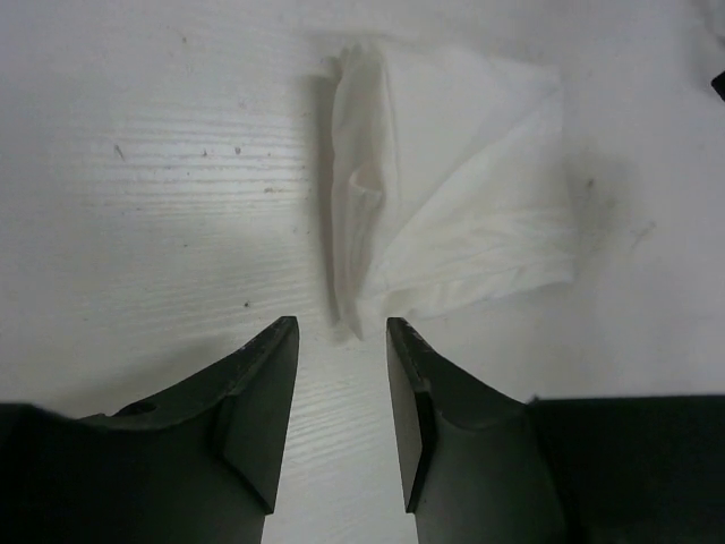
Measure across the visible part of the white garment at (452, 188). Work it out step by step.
Real size ≈ 12.3 cm
Edges: (449, 47), (455, 307)
Apparent size = √((455 - 449)² + (307 - 47)²) = 260 px
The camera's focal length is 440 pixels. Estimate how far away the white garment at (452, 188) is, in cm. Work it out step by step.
Distance from the camera = focal length × real size / apparent size = 440 × 12.3 / 260 = 20.8 cm
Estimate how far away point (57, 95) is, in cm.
14.6
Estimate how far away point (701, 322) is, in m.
0.424
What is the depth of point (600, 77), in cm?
32.1
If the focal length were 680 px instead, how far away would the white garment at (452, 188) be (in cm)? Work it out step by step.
Distance from the camera = focal length × real size / apparent size = 680 × 12.3 / 260 = 32.2 cm
